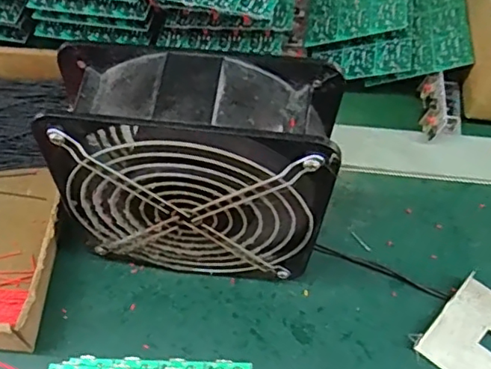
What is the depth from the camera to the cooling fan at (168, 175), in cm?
33.1
